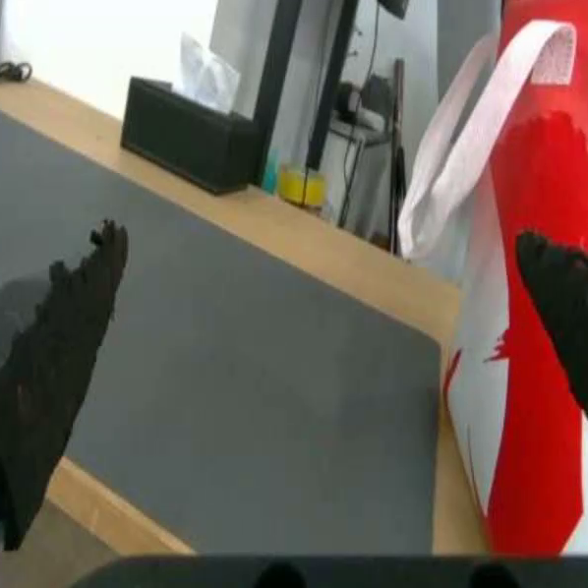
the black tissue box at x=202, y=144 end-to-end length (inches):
10.4
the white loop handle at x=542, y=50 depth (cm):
25.7
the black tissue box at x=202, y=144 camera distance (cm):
84.4
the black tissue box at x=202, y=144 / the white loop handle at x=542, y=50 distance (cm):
65.8
